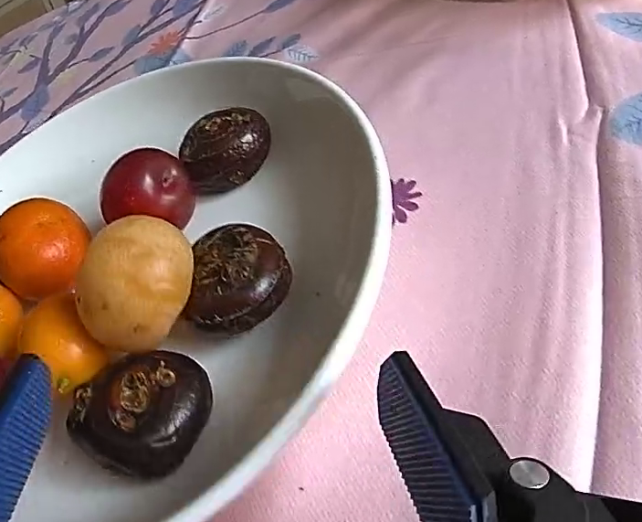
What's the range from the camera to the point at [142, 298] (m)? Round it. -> 0.17
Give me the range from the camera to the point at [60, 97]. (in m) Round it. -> 0.39
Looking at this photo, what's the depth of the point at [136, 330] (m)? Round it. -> 0.17
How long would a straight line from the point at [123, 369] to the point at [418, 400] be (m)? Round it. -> 0.10
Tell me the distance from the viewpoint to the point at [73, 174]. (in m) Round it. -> 0.28
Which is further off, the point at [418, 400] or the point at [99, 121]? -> point at [99, 121]
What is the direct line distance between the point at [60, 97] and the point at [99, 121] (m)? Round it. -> 0.14
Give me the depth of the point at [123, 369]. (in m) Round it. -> 0.16
